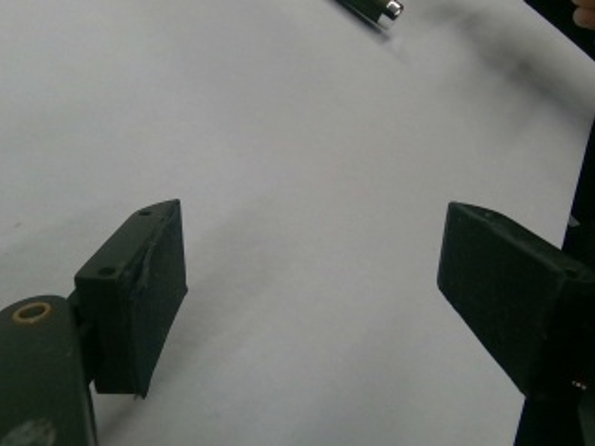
Please tell me the depth of the surface at <132, 426> as seen from the camera. Answer in inches. Answer in JSON.
Answer: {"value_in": 4.3}
At what distance from the camera does the surface at <523, 207> appear, in inches? Answer in JSON.
Answer: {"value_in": 10.5}
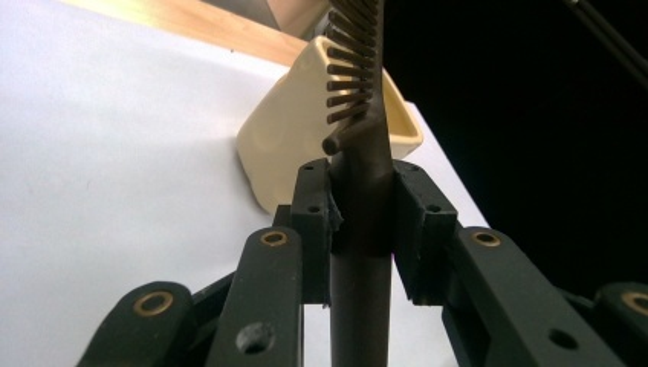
Please tell me the depth of the surface at <25, 83> as seen from the camera. Answer in inches. Answer in JSON.
Answer: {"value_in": 7.5}
At what distance from the camera does the surface at <362, 225> appear, in inches? Answer in JSON.
Answer: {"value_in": 3.7}
